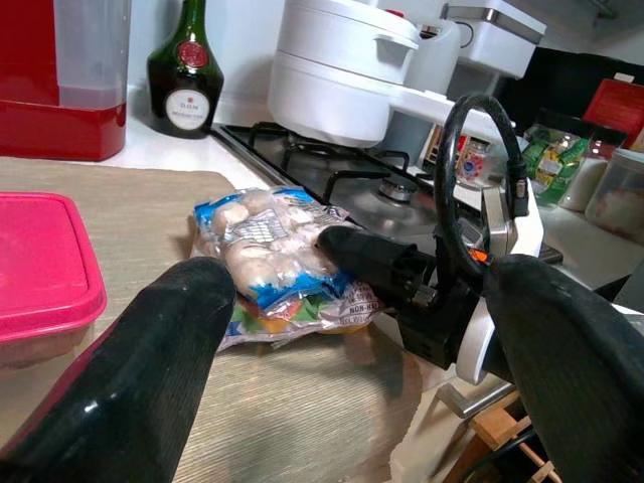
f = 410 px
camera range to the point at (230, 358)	21.3 cm
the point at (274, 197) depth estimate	28.8 cm
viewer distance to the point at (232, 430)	18.2 cm
